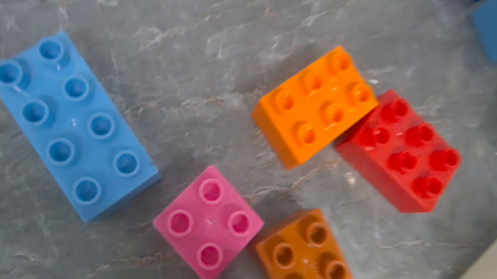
The pink square brick seen at (209, 222) is roughly 3 cm across.
From the viewpoint of this photo, the long light blue brick seen at (70, 122) is 11 cm away.
Of the pink square brick seen at (209, 222) and the red oblong brick seen at (401, 150), nearest the camera position is the pink square brick.
Judging from the image, the long light blue brick seen at (70, 122) is about 6 cm long.
The red oblong brick seen at (401, 150) and the orange oblong brick seen at (313, 106) sit about 5 cm from each other.
